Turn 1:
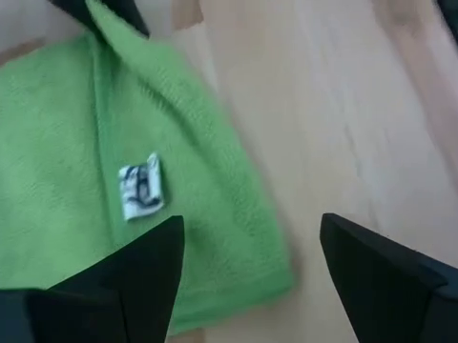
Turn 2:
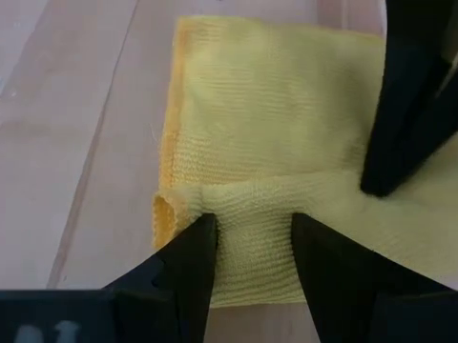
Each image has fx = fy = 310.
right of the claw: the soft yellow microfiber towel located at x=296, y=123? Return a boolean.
true
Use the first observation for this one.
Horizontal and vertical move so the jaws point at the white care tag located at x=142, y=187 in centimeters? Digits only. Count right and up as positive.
[-4.5, +0.4]
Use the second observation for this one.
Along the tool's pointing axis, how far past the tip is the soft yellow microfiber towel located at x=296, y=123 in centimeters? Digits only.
2.8
